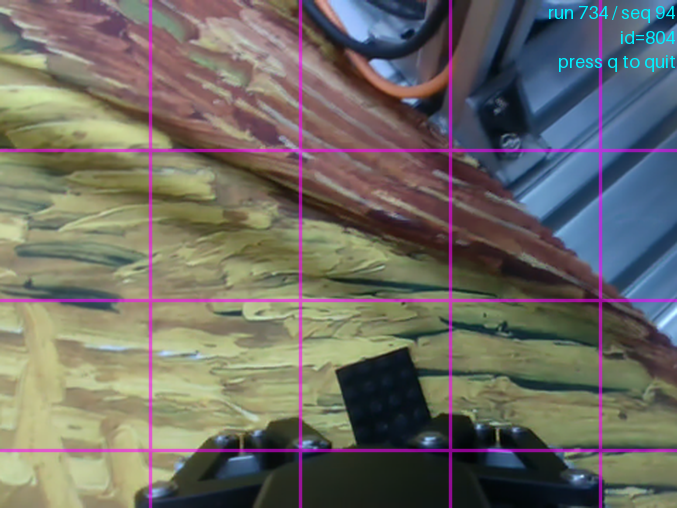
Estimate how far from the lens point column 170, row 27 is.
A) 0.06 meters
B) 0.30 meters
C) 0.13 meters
B
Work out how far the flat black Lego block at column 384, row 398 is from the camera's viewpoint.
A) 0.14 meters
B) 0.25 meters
B
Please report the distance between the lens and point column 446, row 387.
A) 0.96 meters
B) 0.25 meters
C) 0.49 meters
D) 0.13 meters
B
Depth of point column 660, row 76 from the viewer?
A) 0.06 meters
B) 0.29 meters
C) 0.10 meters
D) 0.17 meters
B
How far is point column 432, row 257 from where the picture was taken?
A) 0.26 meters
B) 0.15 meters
A
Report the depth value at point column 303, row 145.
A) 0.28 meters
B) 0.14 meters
A
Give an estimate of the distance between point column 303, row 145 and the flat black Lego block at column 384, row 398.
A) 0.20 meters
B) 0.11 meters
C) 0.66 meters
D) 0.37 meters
B
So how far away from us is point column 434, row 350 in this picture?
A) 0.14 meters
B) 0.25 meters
B
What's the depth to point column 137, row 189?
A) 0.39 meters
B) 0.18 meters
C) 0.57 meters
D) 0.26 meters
D
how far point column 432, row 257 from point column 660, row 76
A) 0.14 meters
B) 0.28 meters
A
